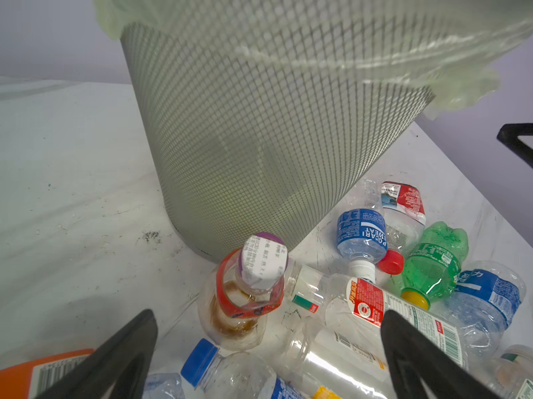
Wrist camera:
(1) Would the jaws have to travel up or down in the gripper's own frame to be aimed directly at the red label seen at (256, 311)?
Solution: down
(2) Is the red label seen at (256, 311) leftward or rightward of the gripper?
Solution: left
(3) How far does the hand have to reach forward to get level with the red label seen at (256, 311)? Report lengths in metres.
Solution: roughly 0.054 metres
